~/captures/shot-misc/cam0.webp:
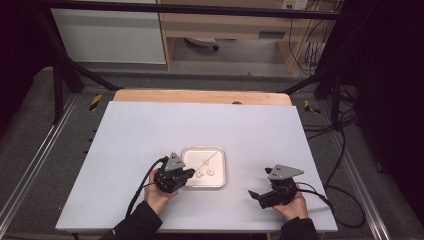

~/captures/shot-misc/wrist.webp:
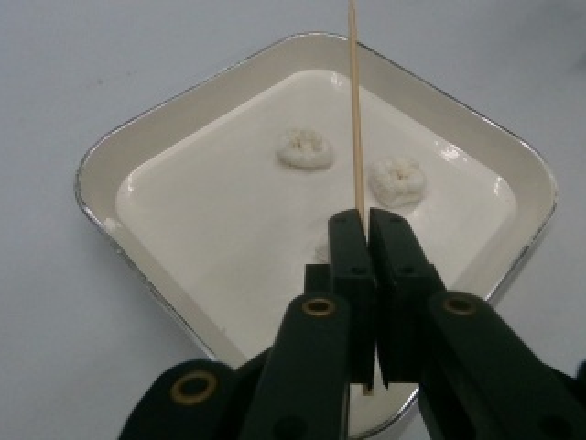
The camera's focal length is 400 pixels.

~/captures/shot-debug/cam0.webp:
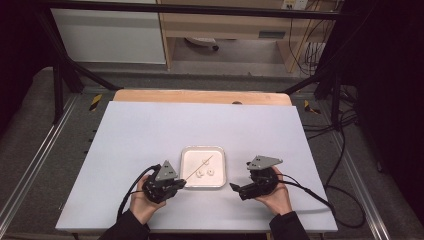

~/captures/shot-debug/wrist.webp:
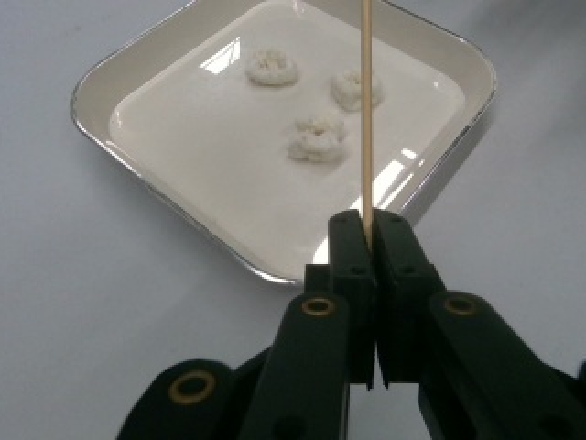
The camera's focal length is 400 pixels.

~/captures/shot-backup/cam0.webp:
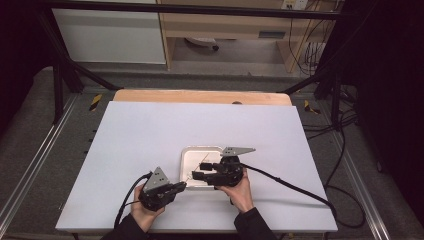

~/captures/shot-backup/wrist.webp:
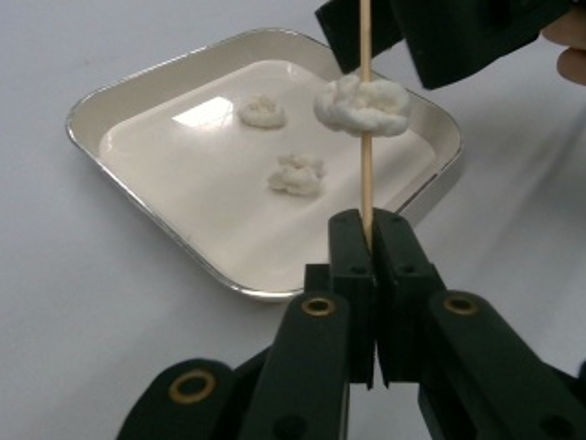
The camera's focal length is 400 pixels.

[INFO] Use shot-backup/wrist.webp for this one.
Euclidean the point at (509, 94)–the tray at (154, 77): 8.8 in
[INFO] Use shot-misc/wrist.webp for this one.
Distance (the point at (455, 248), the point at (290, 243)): 2.6 in
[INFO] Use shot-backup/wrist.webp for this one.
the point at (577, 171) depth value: 8.4 in
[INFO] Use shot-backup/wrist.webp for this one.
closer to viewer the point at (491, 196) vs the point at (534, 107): The point at (491, 196)
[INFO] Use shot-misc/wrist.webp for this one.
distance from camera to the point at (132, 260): 5.7 in
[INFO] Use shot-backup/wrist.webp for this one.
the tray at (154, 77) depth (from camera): 8.5 in
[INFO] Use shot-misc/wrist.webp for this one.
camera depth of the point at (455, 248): 6.1 in
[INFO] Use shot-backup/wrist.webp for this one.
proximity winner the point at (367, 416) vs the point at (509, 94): The point at (367, 416)
